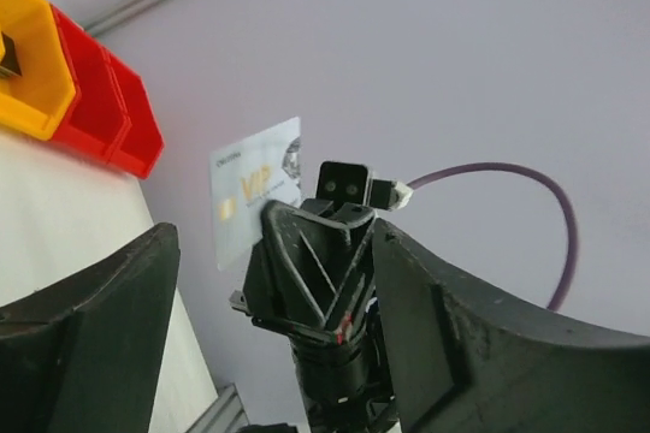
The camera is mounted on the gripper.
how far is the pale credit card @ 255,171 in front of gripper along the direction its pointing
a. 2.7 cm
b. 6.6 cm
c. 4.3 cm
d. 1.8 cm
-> b. 6.6 cm
